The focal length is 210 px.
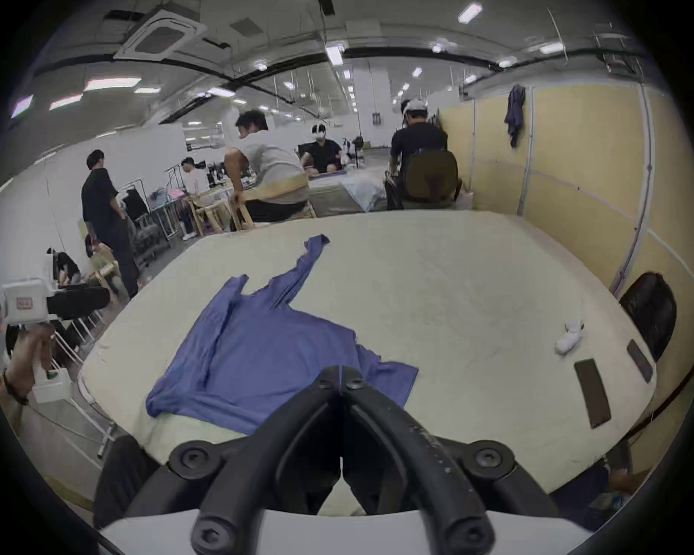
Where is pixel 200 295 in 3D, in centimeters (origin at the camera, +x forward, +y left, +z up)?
(63.7, 51.8, -6.3)

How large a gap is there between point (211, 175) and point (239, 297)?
6507mm

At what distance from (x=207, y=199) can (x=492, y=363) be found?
3692mm

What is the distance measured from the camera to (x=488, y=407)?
0.848ft

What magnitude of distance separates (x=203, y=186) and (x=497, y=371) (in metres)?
3.81

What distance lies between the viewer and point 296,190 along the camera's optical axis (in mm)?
1261

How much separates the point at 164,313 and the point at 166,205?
3.97 metres

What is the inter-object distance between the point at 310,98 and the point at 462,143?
20.205 ft

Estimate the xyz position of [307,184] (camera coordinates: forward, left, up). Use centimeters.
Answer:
(135.8, 27.1, 63.7)

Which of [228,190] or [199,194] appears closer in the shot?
[228,190]

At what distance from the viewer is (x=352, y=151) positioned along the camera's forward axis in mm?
5379

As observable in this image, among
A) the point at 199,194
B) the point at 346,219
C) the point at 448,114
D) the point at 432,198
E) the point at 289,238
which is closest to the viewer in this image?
the point at 289,238

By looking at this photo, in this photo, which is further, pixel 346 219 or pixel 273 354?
pixel 346 219

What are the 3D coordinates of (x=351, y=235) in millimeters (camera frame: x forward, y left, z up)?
(857, -18, 170)

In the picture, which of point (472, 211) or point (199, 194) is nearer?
point (472, 211)

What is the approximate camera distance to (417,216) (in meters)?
0.97

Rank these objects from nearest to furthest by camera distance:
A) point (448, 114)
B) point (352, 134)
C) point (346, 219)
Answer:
point (346, 219), point (448, 114), point (352, 134)

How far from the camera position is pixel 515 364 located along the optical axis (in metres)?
0.30

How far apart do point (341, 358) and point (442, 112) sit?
345.1cm

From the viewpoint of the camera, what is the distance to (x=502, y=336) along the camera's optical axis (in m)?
0.36

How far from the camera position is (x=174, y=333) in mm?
490

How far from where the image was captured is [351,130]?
5645mm

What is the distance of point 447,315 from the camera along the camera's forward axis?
0.44 meters
